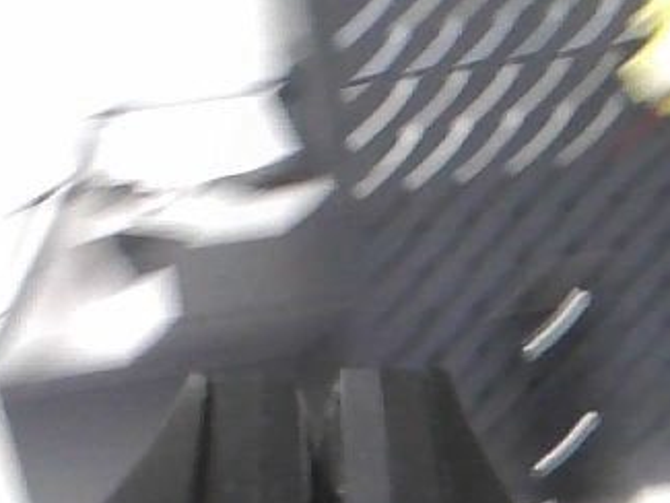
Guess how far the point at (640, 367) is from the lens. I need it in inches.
13.9 inches
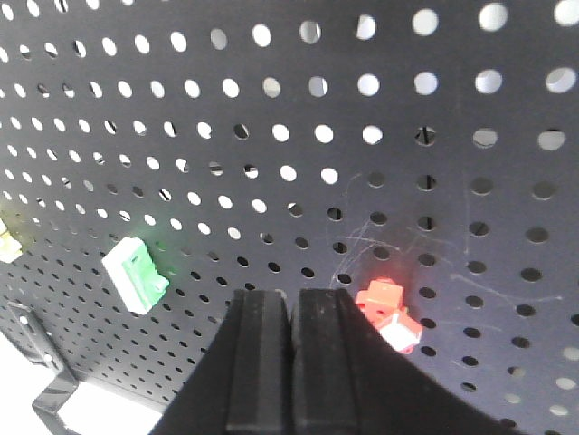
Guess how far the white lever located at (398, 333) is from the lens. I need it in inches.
7.0 inches
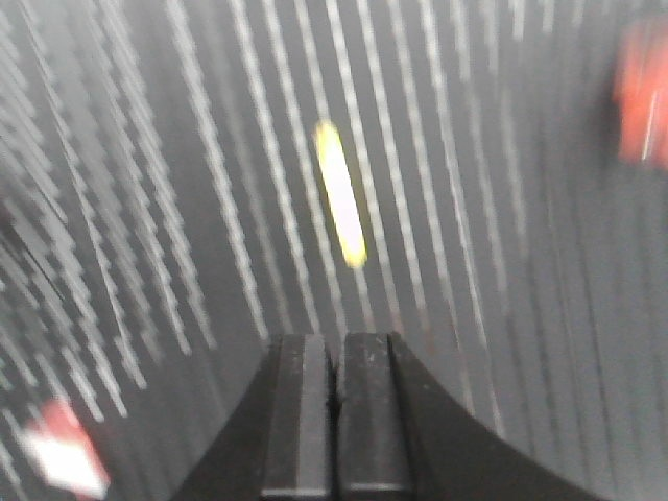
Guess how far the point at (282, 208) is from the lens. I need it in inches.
11.5 inches
